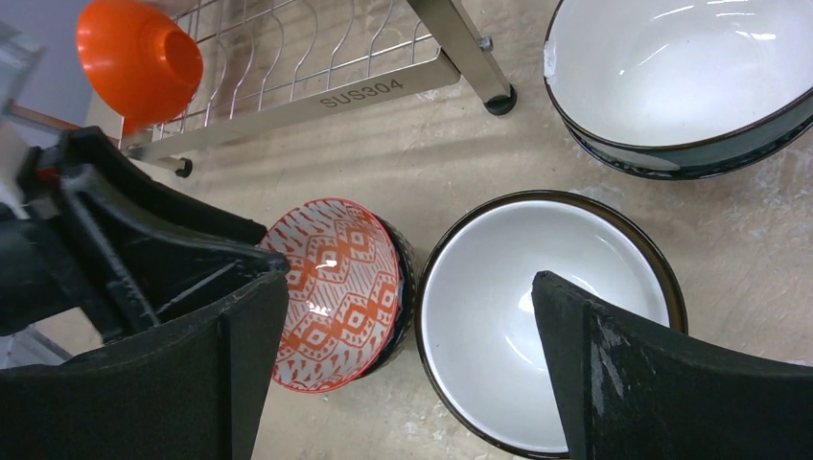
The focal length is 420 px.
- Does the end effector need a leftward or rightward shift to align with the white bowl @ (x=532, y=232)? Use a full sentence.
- Relative to the gripper, the white bowl @ (x=532, y=232) is on the right.
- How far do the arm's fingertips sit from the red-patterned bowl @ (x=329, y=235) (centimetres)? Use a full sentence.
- The straight-line distance between the gripper tips and the red-patterned bowl @ (x=329, y=235) is 14.2 cm.
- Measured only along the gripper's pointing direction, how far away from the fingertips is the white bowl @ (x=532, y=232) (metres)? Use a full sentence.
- In the pointing direction, the distance still to close between the jaws and the white bowl @ (x=532, y=232) is 0.052 m.
